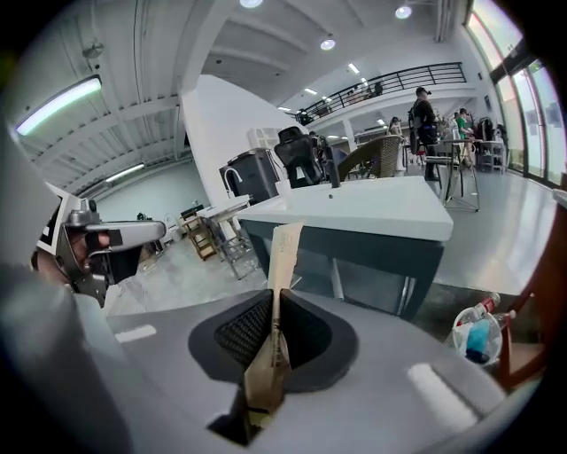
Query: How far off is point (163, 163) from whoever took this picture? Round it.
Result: 338 cm
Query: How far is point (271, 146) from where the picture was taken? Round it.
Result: 302 cm
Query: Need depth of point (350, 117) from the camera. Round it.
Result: 416 cm
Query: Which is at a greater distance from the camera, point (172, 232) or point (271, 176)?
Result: point (172, 232)
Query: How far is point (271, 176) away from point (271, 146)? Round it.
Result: 171 cm
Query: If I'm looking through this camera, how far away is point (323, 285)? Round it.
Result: 52 cm
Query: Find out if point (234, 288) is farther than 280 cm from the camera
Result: no
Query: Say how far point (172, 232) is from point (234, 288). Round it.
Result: 416 cm
